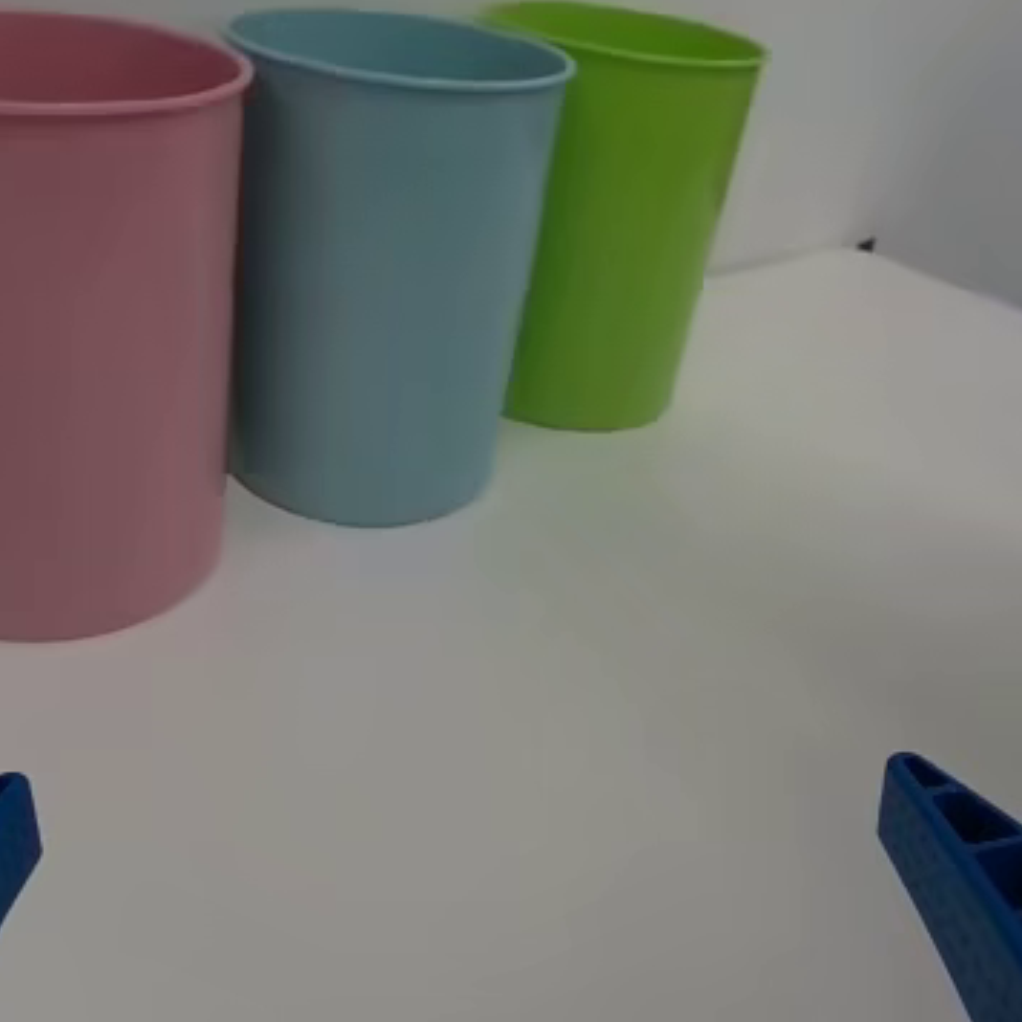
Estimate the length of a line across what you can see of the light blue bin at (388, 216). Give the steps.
Actual size ≈ 26.2 cm
Edges: (400, 15), (400, 521)
Size in pixels = 521 - 15 = 506 px
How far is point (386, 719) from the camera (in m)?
0.458
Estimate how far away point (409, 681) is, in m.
0.479
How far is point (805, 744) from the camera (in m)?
0.467
